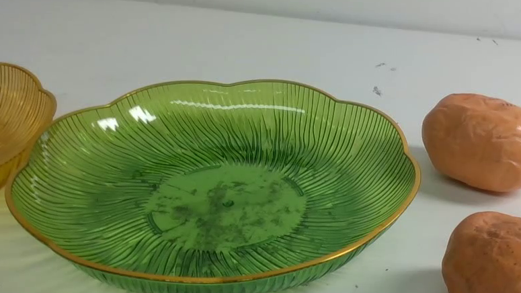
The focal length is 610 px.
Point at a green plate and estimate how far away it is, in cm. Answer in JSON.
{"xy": [91, 172], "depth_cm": 41.2}
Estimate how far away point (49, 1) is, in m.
0.76
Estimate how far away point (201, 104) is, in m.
0.47
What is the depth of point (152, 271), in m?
0.35
